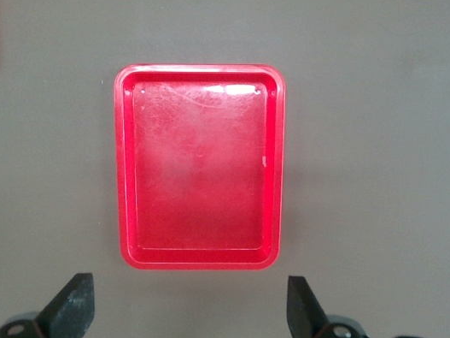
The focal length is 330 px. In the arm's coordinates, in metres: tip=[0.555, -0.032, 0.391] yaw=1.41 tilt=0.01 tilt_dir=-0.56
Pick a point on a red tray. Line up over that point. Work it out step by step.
Red tray: pixel (199, 128)
Going straight down, the gripper lands at: (207, 169)
Error right in the picture ≈ -0.013 m
Error up in the picture ≈ 0.067 m
Picture right, in the arm's axes = (cos(yaw), sin(yaw)) = (cos(1.41), sin(1.41)) = (0.160, 0.987)
Picture up, in the arm's axes = (-sin(yaw), cos(yaw)) = (-0.987, 0.160)
Move = error right · picture right + error up · picture up = -0.013 · (0.160, 0.987) + 0.067 · (-0.987, 0.160) = (-0.068, -0.002) m
Goal = tip + move = (0.555, -0.032) + (-0.068, -0.002) = (0.487, -0.034) m
Length of the move = √((-0.068)² + (-0.002)²) = 0.068 m
Lined up before moving (within 0.02 m)? 0.068 ≥ 0.02, so no
